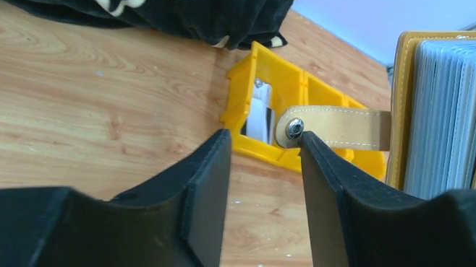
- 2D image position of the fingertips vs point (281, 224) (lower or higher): higher
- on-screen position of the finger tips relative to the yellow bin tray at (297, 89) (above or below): below
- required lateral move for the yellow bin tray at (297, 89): right
